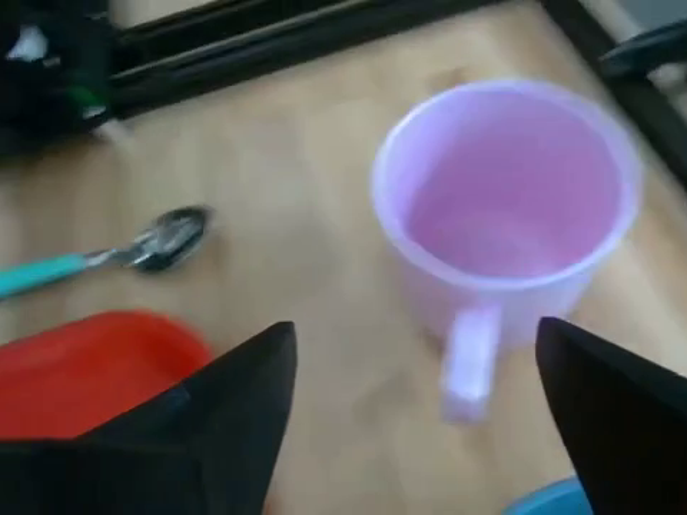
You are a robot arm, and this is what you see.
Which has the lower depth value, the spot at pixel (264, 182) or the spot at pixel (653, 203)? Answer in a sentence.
It's the spot at pixel (653, 203).
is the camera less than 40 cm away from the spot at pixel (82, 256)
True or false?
True
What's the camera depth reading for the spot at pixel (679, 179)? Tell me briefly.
Somewhere near 23.6 cm.
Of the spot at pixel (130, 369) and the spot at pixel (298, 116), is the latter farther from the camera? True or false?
True
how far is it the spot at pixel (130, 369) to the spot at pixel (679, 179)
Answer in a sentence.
It comes to 30.9 cm.
